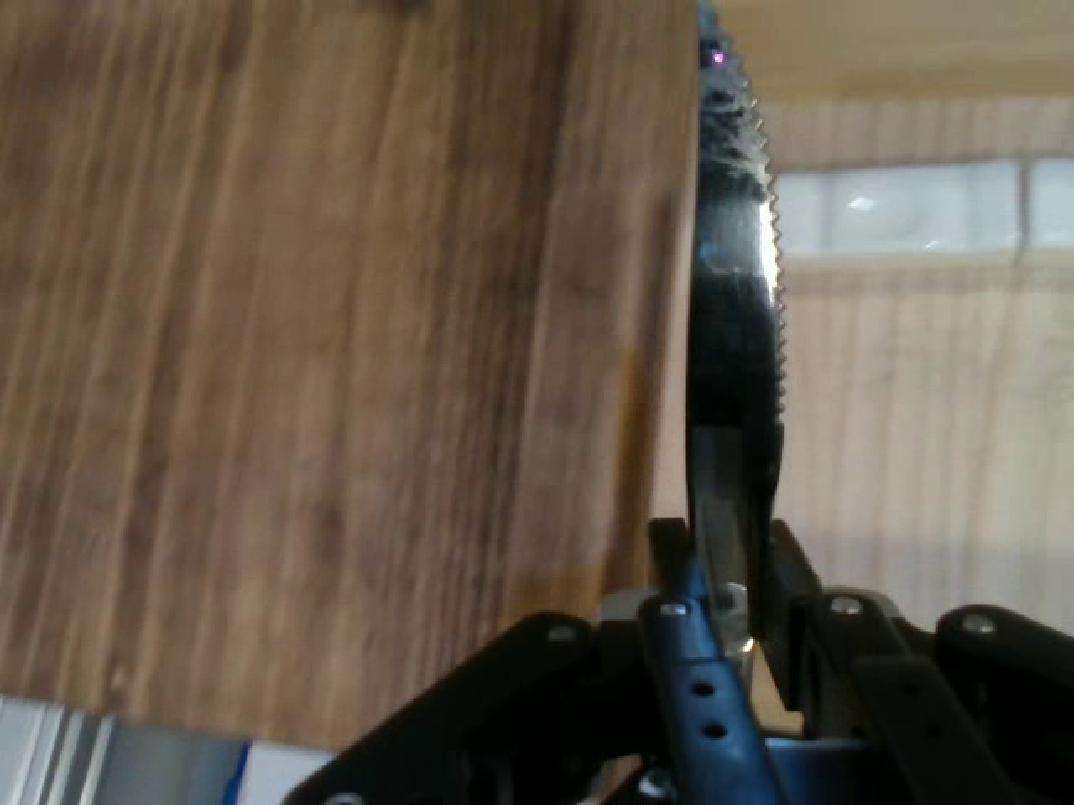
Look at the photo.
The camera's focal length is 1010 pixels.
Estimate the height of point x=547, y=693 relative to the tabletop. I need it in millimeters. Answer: 240mm
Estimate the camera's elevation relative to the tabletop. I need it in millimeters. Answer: 364mm
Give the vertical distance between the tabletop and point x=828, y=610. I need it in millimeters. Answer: 218mm
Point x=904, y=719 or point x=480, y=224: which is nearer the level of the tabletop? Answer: point x=480, y=224
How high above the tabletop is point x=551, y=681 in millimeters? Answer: 240mm
